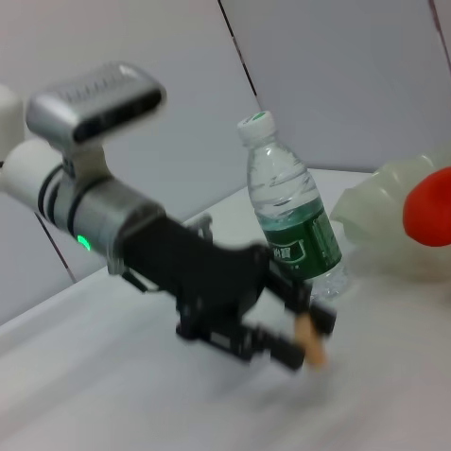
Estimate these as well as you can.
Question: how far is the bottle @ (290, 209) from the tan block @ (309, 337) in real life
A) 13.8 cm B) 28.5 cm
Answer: A

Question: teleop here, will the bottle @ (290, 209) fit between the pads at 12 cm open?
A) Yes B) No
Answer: A

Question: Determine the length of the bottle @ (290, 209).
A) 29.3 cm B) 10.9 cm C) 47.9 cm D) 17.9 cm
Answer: D

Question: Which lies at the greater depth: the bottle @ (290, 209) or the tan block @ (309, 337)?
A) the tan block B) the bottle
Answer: B

